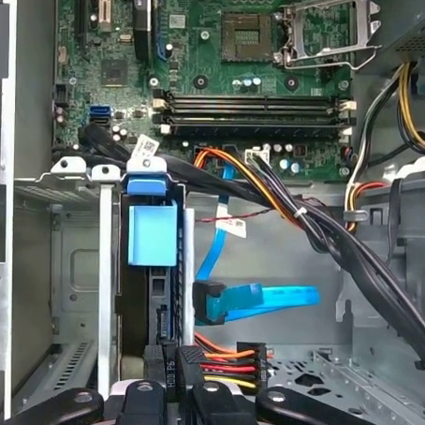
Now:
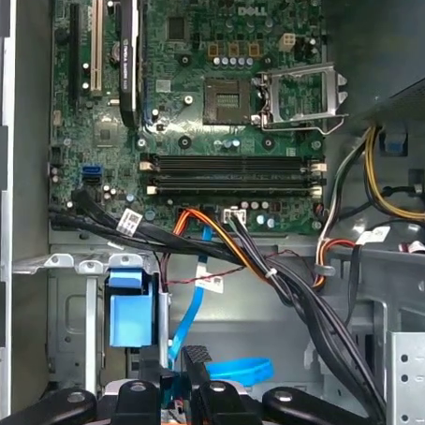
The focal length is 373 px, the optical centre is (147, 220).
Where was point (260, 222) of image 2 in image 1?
[284, 167]
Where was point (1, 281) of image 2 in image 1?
[1, 183]
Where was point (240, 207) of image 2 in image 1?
[262, 148]
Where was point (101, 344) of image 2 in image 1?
[117, 266]
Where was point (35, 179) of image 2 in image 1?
[38, 114]
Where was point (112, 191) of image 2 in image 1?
[122, 132]
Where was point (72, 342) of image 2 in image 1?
[78, 300]
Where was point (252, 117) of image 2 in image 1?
[274, 55]
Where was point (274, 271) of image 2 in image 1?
[304, 210]
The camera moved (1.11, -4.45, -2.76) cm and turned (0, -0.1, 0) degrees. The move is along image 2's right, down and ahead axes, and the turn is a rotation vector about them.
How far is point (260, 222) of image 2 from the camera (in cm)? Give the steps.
In image 1: (284, 167)
Lens distortion: small
Without the rotation = (284, 167) rotated by (0, 0.1, 0) degrees = (285, 167)
Parallax in y = 167 - 222 = -55 px
Pixels from centre = 167 - 220 = -53 px
Depth = (focal length · move down - pixels from centre · move ahead) / parallax = (373 · (-4.45) - (-53) · (-2.76)) / (-55) = (-1659.85 - 146.28) / (-55) = -1806.13 / (-55) = 32.8 cm
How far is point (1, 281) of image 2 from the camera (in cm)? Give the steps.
In image 1: (1, 183)
Lens distortion: small
Without the rotation = (1, 183) rotated by (0, 0.1, 0) degrees = (2, 183)
Parallax in y = 183 - 281 = -98 px
Pixels from centre = 183 - 220 = -37 px
Depth = (focal length · move down - pixels from centre · move ahead) / parallax = (373 · (-4.45) - (-37) · (-2.76)) / (-98) = (-1659.85 - 102.12) / (-98) = -1761.97 / (-98) = 18.0 cm
